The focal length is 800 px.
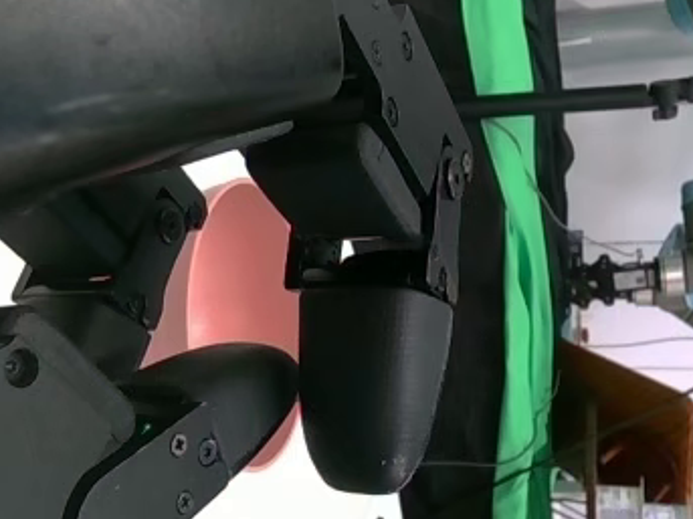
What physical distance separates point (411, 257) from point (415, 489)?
0.932m

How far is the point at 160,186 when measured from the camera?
137mm

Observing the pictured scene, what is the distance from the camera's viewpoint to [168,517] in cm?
10.9

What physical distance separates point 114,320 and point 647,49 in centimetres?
158.7

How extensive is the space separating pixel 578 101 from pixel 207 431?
30.27 inches

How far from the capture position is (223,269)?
1.231 feet

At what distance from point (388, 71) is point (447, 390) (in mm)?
870

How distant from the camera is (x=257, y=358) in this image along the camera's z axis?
0.443 ft

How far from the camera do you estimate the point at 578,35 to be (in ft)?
5.150

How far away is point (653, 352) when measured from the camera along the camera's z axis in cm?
194.3

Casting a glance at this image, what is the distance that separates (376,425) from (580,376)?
1.184m

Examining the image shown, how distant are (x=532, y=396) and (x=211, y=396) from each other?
92.0cm

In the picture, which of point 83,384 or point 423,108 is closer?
point 83,384

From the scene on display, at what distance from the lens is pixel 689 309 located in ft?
4.569

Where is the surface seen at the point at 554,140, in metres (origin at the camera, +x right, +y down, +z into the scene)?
(0.314, -0.179, 1.214)

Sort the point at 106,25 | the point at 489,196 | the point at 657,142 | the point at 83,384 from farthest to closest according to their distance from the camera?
the point at 657,142, the point at 489,196, the point at 83,384, the point at 106,25

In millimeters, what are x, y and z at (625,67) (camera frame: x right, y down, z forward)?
(554, -380, 1601)

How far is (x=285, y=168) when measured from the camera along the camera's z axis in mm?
127

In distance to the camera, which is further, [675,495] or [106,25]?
[675,495]

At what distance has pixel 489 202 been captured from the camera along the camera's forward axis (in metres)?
0.890

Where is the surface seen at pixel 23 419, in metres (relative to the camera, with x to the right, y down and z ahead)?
(-0.036, 0.018, 0.089)

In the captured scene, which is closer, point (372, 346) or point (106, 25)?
point (106, 25)

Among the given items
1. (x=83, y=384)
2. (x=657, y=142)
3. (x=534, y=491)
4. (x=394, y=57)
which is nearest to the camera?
(x=83, y=384)
